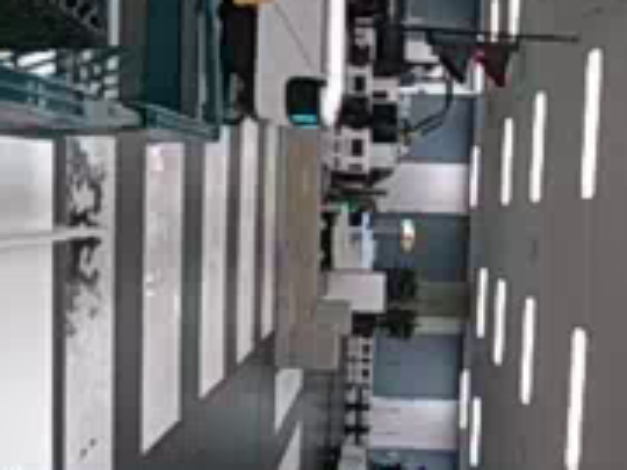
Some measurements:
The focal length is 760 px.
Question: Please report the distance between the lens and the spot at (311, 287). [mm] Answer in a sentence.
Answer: The z-distance from the camera to the spot at (311, 287) is 7645 millimeters.

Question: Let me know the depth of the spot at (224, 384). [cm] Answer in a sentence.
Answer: From the lens, the spot at (224, 384) is about 467.1 centimeters away.

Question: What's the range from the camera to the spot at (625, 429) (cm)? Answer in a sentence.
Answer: Relative to the camera, the spot at (625, 429) sits at a depth of 503.1 centimeters.

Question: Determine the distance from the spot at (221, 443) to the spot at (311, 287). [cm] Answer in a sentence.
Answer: The distance from the spot at (221, 443) to the spot at (311, 287) is 313.2 centimeters.

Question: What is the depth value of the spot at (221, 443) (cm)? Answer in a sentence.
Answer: The distance from the camera to the spot at (221, 443) is 465.6 centimeters.

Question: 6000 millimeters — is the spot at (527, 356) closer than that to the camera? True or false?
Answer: False

